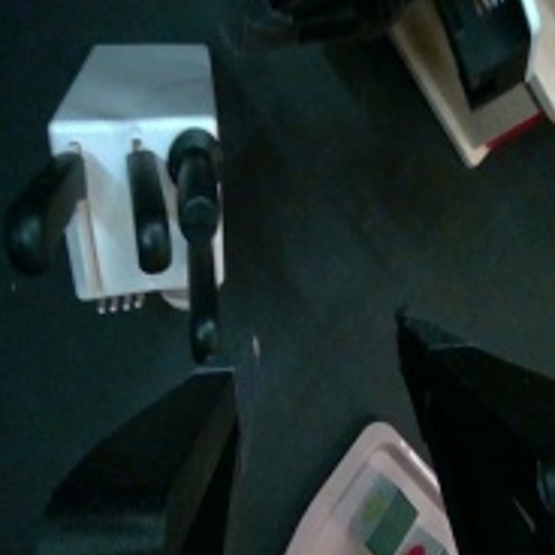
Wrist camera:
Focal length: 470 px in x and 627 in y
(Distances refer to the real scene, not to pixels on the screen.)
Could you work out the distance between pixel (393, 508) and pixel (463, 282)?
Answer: They're about 0.14 meters apart.
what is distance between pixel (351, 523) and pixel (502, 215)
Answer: Around 0.21 meters.
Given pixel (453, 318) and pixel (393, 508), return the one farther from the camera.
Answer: Pixel (453, 318) is more distant.
